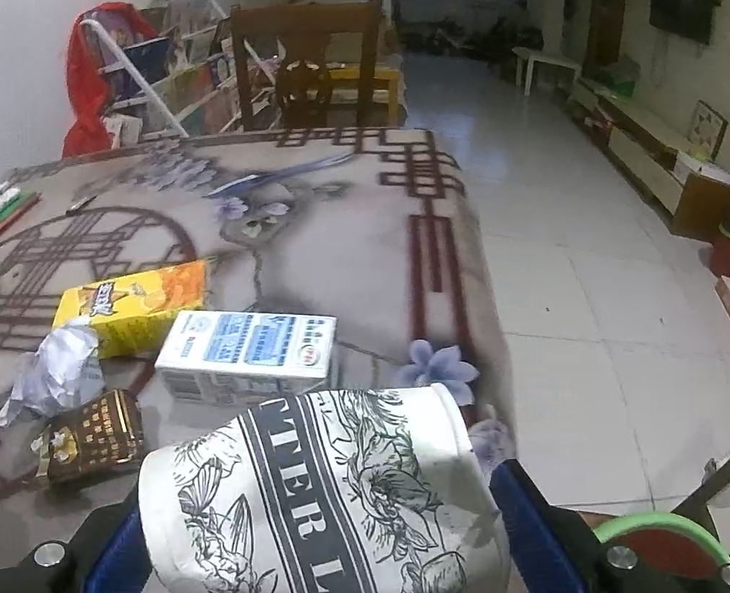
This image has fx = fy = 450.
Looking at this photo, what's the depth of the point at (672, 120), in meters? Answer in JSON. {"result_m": 2.357}
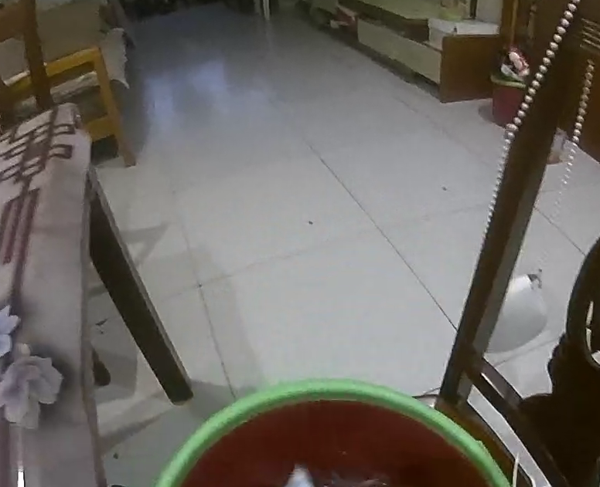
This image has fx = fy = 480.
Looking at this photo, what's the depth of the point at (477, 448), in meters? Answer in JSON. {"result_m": 0.277}
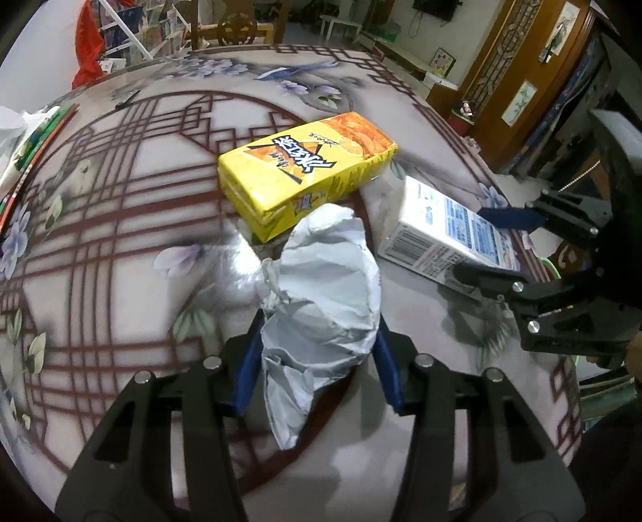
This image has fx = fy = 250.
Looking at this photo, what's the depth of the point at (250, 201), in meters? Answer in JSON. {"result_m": 0.133}
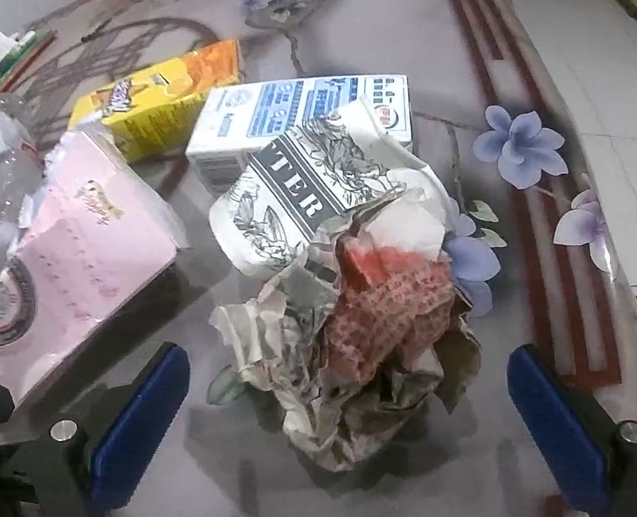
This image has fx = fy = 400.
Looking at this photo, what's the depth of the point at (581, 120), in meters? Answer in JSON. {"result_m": 1.161}
